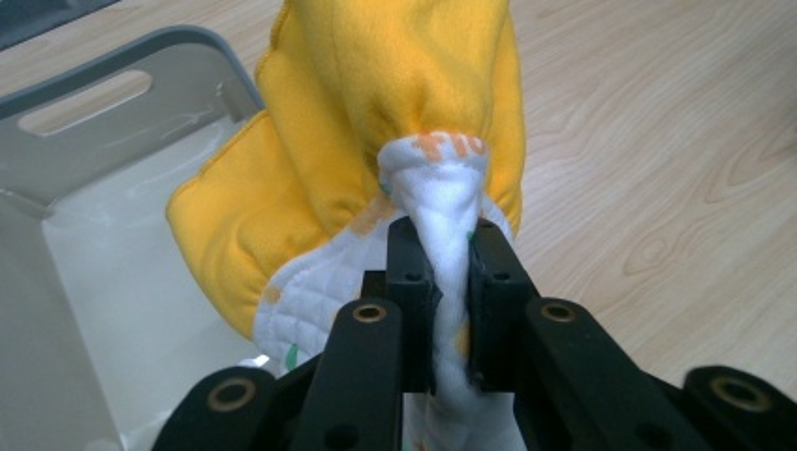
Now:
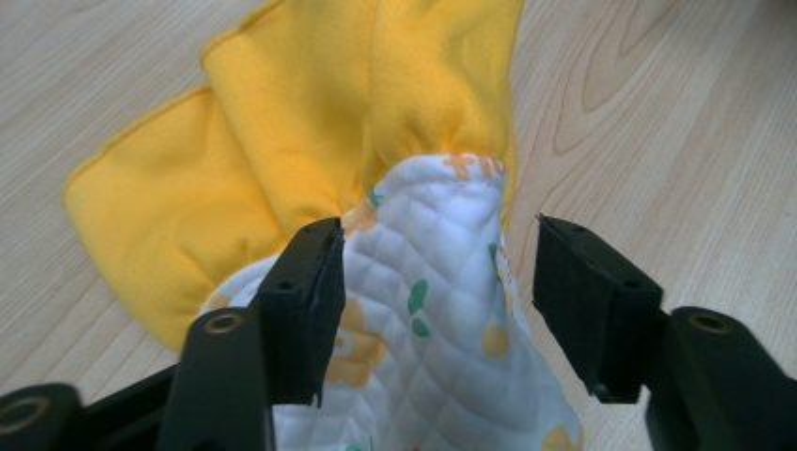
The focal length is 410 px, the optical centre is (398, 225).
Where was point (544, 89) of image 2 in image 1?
[706, 165]
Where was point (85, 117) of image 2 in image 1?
hidden
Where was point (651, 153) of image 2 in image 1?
[765, 218]
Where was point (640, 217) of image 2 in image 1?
[749, 249]
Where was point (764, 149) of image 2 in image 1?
out of view
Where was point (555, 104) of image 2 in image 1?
[711, 175]
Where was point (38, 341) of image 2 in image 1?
hidden
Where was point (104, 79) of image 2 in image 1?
hidden
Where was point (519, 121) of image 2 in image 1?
[688, 178]
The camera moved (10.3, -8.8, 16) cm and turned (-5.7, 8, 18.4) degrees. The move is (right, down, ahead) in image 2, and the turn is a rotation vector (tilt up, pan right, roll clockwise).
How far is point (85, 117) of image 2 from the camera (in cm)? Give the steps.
Same point in image 1: hidden, so can't triangulate
Depth by eye: about 17.9 cm
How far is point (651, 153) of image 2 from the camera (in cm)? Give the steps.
Same point in image 1: (765, 218)
Lens distortion: small
Corrected for the turn = (765, 218) rotated by (5.7, -8, -18.4) degrees = (655, 83)
Parallax in y = 83 - 153 = -70 px
Pixels from centre = 83 - 225 = -142 px
Depth = (focal length * move down - pixels from centre * move ahead) / parallax = (410 * (-8.8) - (-142) * 16) / (-70) = (-3608 - (-2272)) / (-70) = -1336 / (-70) = 19.1 cm
